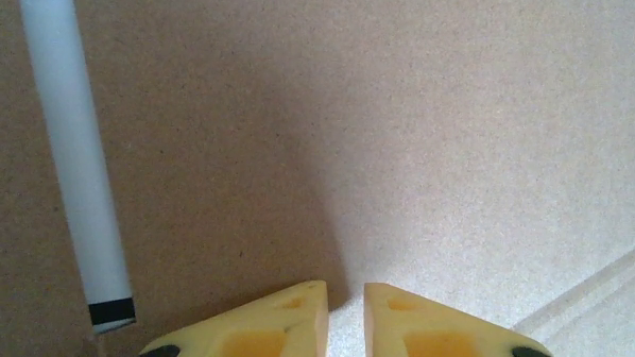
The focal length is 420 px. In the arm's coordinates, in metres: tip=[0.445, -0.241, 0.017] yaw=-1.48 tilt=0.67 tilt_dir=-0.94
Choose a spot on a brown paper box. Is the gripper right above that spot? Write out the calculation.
Brown paper box: at (426, 104)
Going straight down, the gripper lands at: (330, 292)
Gap right in the image ≈ 0.028 m
Gap up in the image ≈ 0.043 m
Image right, in the arm's axes = (cos(yaw), sin(yaw)) = (cos(-1.48), sin(-1.48)) = (0.091, -0.996)
Image up, in the arm's axes = (-sin(yaw), cos(yaw)) = (0.996, 0.091)
Move = gap right × image right + gap up × image up = 0.028 × (0.091, -0.996) + 0.043 × (0.996, 0.091) = (0.045, -0.024) m
Goal = tip + move = (0.445, -0.241) + (0.045, -0.024) = (0.490, -0.265) m
Length of the move = √(0.045² + (-0.024)²) = 0.051 m
Lined up (within 0.02 m)? 0.051 ≥ 0.02, so no
